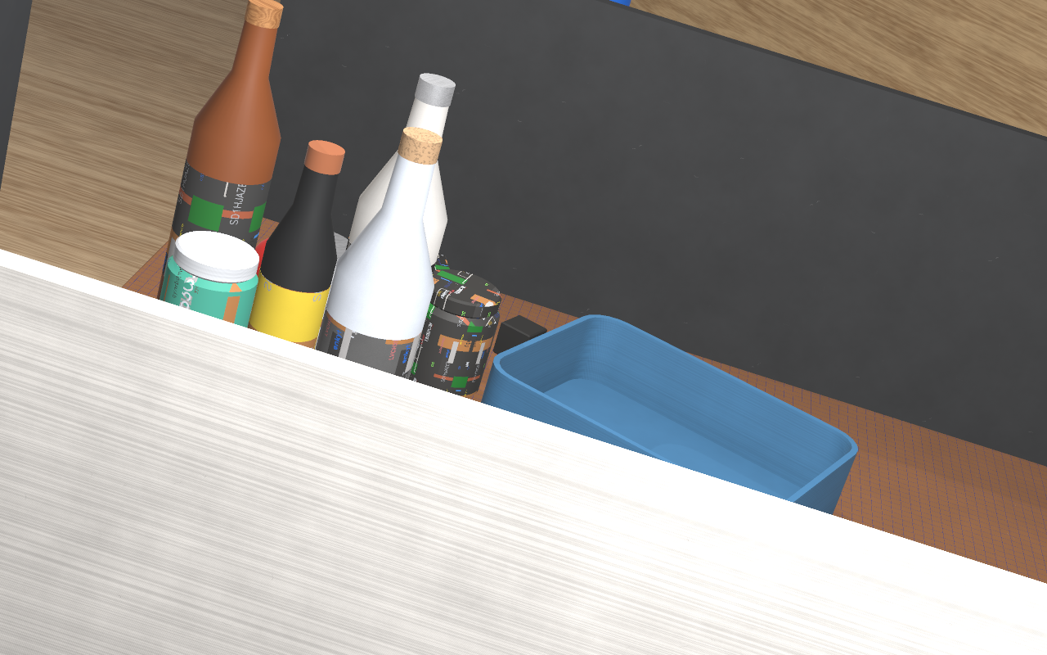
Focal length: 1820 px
Prompt: how far past the spot at [757, 593] is the spot at [417, 358], depth-wise
Use feet.
Response: About 2 ft

Prompt: please estimate depth for the bottle seen at [233, 142]
Use feet.
Response: About 5 ft

Prompt: Estimate how far from the lens the jar seen at [457, 332] is. Use feet.
Response: About 5 ft

Prompt: How far into the scene is the spot at [1013, 350], counting from the camera (feet)?
Response: About 7 ft

